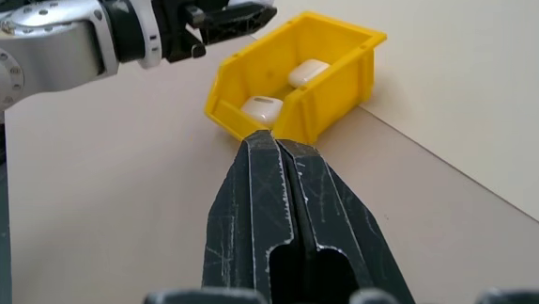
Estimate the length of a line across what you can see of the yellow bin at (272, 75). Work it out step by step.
Physical span ≈ 16.2 cm
Opposite edges: (223, 61), (364, 101)
Apparent span = sqrt((364 - 223)^2 + (101 - 61)^2) = 147 px
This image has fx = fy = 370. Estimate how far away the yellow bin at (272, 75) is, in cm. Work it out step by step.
Depth = focal length * physical span / apparent span = 370 * 16.2 / 147 = 40.8 cm
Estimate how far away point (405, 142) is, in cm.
36.7
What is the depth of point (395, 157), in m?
0.35
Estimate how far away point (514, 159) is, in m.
0.33
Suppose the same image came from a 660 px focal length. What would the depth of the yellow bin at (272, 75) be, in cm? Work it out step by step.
Depth = focal length * physical span / apparent span = 660 * 16.2 / 147 = 72.7 cm
